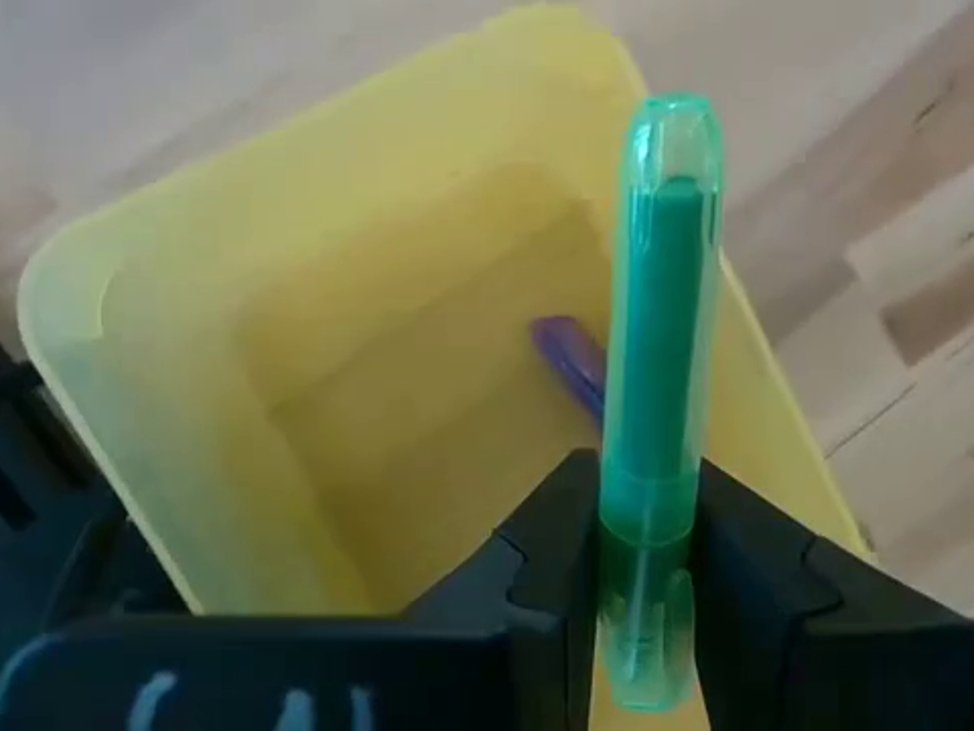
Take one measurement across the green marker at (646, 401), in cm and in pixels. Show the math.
Real size: about 1.1 cm
Edge pixels: (607, 399), (704, 405)
Size in pixels = sqrt((704 - 607)^2 + (405 - 399)^2) = 97 px
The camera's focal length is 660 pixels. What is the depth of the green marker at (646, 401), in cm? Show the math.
Distance from the camera = focal length * real size / size in pixels = 660 * 1.1 / 97 = 7.5 cm
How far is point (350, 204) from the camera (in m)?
0.189
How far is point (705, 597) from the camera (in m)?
0.083
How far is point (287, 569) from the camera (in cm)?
19.5
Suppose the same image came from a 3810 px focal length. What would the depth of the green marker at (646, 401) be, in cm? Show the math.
Distance from the camera = focal length * real size / size in pixels = 3810 * 1.1 / 97 = 43.2 cm
